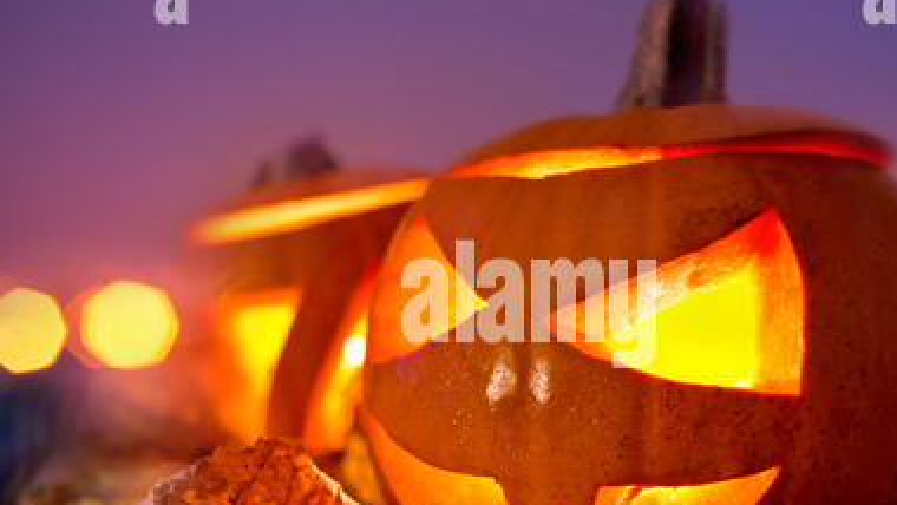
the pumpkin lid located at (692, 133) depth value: 35.5 cm
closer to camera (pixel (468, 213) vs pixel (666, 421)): Pixel (666, 421)
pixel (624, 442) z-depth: 32.9 cm
